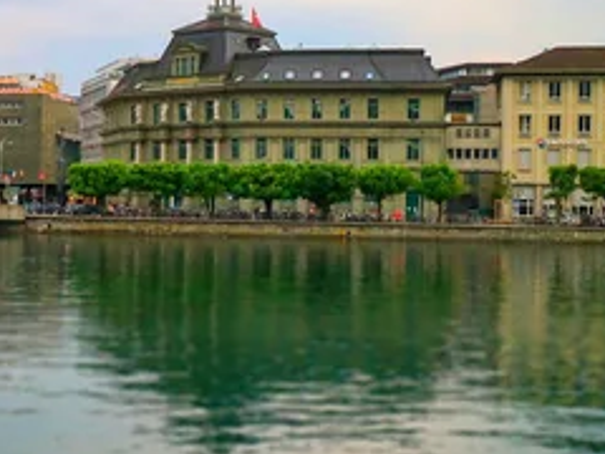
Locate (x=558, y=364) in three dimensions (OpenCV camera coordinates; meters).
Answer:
(6.26, 3.38, 36.01)

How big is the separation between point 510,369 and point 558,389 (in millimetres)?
3165

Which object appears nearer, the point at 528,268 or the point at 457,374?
the point at 457,374

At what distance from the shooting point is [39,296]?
173ft

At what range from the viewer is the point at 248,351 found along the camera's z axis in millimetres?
36551

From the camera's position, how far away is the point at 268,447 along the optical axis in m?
23.9

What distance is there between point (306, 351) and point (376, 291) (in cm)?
2185

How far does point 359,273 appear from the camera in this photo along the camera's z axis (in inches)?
2763

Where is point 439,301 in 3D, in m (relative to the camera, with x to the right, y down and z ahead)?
(5.10, 2.78, 54.13)

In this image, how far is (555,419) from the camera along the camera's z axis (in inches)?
1086

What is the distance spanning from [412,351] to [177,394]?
32.9ft

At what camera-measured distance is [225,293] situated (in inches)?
2178

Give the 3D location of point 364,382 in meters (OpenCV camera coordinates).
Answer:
(1.34, 3.42, 31.73)

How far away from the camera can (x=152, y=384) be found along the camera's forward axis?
30.5m

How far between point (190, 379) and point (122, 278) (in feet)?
107

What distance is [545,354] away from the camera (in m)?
38.0

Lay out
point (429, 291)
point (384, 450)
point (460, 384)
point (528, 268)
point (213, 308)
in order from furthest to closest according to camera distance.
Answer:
1. point (528, 268)
2. point (429, 291)
3. point (213, 308)
4. point (460, 384)
5. point (384, 450)

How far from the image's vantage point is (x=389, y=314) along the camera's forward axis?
47981 mm

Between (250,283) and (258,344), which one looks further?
(250,283)

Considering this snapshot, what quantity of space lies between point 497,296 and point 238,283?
1107 cm

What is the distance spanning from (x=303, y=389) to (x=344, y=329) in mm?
12338

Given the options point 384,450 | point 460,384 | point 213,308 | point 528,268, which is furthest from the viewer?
point 528,268

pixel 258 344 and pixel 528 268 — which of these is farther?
pixel 528 268
